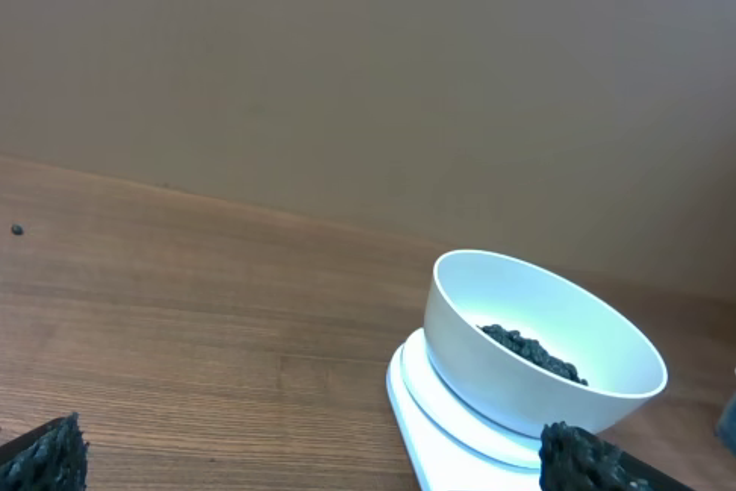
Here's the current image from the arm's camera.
Which way is the white scale at (473, 456) from the hand, and how far along each of the hand's axes? [inches] Positive means left and up and forward.
Answer: (-3.7, -6.8, 6.3)
how far till the fingertips are even with the white bowl at (494, 288)
[inches]
Answer: 11.9
How far to the left or right of where the gripper is pointing is the white bowl at (494, 288)? [inches] Use signs: + is left.
Answer: -5.7
